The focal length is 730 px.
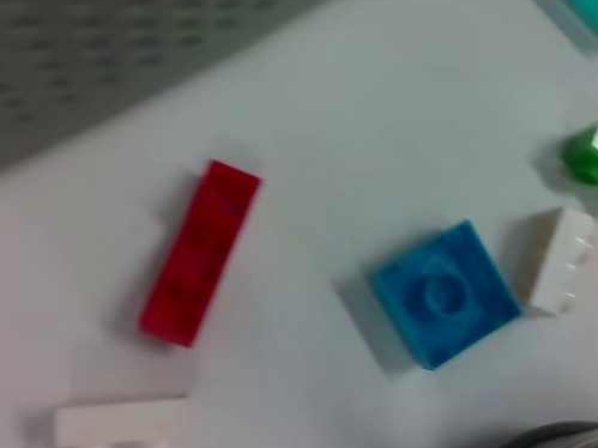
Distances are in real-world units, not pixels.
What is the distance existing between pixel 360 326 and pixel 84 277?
7.7 centimetres

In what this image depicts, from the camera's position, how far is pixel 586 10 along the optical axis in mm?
230

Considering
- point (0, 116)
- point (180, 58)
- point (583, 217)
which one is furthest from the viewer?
point (583, 217)

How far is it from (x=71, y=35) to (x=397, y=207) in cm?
10.9

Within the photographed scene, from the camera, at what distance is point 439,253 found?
0.207 meters

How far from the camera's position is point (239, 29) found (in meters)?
0.188

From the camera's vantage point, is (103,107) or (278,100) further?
(278,100)

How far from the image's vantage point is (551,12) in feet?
0.766

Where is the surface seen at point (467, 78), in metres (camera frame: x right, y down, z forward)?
(0.052, -0.045, 0.226)

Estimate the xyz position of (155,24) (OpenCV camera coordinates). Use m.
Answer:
(-0.030, -0.042, 0.156)

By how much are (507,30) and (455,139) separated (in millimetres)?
41

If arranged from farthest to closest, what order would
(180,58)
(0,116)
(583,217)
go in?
(583,217) > (180,58) > (0,116)

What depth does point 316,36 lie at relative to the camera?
0.722ft

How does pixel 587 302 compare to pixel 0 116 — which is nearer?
pixel 0 116

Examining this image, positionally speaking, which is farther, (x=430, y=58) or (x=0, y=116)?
(x=430, y=58)

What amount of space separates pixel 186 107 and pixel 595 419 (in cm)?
15.0

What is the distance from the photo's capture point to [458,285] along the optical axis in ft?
0.675

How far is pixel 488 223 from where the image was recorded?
219mm

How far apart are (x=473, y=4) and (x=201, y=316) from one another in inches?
5.10

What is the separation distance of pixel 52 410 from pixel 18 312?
0.089 feet

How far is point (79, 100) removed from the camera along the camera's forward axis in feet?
0.566

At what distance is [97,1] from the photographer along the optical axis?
133 millimetres

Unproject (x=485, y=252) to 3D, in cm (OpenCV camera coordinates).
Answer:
(5.3, 0.8, 20.6)
